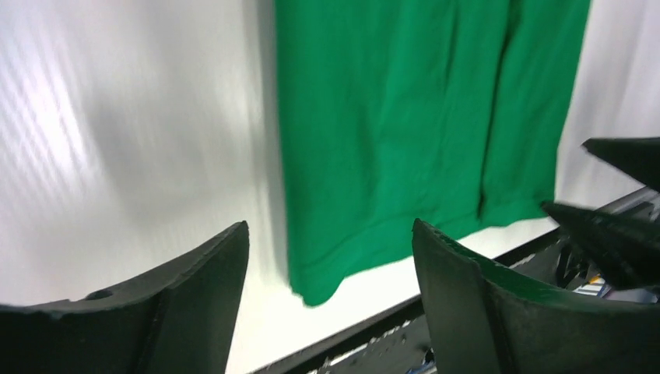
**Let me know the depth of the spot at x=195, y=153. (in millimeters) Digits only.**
156

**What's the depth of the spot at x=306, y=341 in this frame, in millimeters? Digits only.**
232

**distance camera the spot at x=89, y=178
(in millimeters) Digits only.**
139

